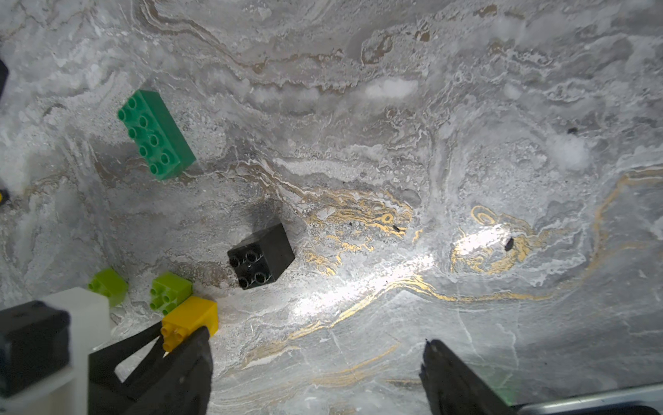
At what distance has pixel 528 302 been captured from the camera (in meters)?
0.185

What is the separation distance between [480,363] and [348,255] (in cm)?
12.7

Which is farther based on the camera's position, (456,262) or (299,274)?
(299,274)

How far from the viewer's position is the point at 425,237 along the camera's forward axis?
19.2cm

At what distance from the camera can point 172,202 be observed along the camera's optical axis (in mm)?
245

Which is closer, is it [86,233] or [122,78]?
[122,78]

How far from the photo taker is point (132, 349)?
0.199 meters

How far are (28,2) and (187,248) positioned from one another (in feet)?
0.857

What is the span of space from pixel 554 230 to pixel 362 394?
0.200 metres

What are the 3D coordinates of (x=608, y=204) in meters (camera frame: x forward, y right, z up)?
(0.161, 0.164, 0.001)

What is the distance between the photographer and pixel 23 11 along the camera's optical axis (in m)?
0.236

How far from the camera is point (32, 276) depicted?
0.335 metres

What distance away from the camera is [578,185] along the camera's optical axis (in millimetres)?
162

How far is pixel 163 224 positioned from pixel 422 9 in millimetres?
276

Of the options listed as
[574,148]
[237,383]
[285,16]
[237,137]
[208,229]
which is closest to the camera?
[574,148]

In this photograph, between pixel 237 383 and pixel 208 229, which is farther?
pixel 237 383

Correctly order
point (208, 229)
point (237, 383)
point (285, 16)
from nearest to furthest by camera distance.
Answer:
point (285, 16), point (208, 229), point (237, 383)

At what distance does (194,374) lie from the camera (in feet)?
0.261

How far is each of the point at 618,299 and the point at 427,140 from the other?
152mm

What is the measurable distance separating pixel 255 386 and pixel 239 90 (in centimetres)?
27.5

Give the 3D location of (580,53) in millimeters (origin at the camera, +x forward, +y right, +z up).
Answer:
(148, 136, 79)

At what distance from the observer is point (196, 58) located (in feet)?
0.670

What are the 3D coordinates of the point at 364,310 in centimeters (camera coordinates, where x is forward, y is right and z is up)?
(22.0, 2.7, -8.1)
